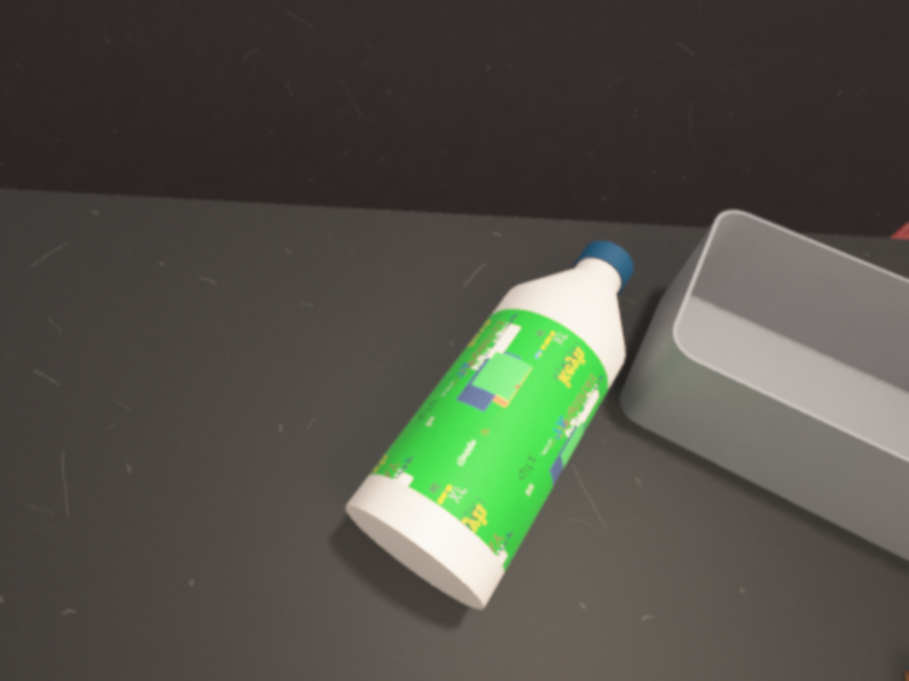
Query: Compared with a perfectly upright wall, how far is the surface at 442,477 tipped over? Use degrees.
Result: 83°.
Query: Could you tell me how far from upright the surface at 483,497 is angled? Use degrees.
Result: 68°.
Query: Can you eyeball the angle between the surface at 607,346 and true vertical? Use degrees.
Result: 46°.
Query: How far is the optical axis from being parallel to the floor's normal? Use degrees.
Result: 31°.
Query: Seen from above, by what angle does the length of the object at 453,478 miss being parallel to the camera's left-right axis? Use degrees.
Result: 57°.
